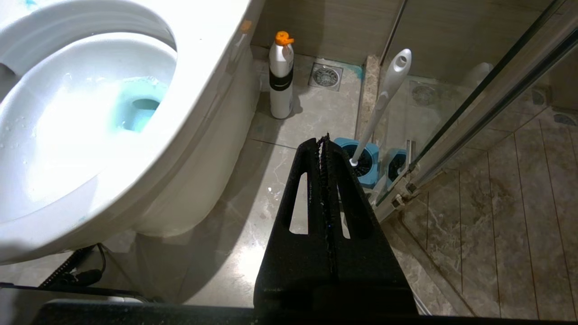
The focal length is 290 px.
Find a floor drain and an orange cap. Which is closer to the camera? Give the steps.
Floor drain: at (326, 75), depth ≈ 93.0 cm
Orange cap: at (282, 37), depth ≈ 62.8 cm
Compare the depths: 62.8 < 93.0
Answer: orange cap
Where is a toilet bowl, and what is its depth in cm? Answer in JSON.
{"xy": [129, 81], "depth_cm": 56.8}
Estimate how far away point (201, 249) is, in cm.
68.0
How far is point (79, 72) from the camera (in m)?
0.520
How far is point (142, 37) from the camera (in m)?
0.508
